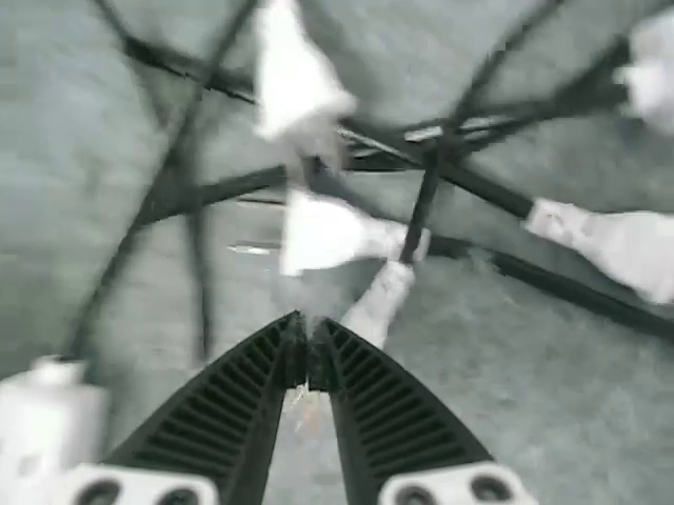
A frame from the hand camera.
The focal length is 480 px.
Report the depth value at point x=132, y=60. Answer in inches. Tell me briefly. Somewhere near 6.0 inches.
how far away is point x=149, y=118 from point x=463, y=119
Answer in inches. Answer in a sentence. They're about 3.9 inches apart.
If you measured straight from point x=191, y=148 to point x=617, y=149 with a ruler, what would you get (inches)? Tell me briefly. Roughly 5.0 inches.
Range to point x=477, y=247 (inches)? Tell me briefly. Approximately 5.6 inches.
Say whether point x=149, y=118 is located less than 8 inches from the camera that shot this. yes
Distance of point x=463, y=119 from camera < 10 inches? yes
